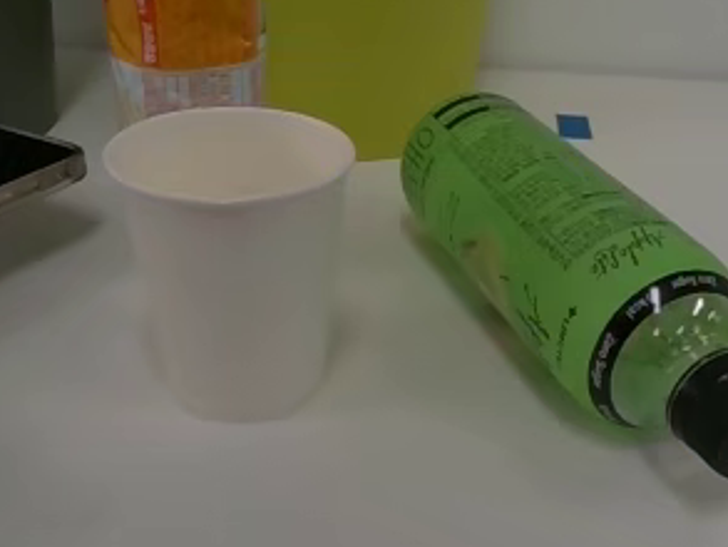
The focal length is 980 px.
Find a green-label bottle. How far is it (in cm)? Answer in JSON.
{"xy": [587, 259], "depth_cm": 29.6}
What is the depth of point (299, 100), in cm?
47.3
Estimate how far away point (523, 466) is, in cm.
30.2
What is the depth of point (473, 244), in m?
0.35
